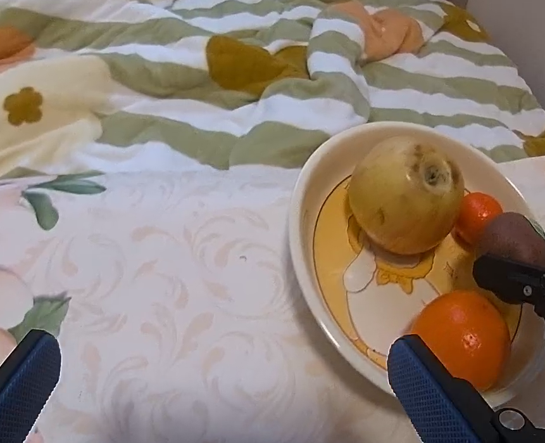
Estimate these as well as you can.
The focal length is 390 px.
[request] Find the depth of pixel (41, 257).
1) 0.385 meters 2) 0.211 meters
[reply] 2
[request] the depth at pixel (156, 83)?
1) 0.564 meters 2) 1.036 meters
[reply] 1
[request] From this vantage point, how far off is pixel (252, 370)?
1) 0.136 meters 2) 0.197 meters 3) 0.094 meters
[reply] 2
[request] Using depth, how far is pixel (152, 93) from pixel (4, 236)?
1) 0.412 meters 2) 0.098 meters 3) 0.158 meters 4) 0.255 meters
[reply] 1
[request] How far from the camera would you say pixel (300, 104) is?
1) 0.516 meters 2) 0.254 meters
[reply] 1
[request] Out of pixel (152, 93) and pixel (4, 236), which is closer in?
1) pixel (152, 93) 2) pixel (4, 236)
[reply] 2
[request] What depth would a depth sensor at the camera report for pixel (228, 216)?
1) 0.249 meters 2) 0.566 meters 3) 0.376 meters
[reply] 1
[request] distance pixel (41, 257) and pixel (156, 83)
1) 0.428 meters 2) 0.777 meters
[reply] 1
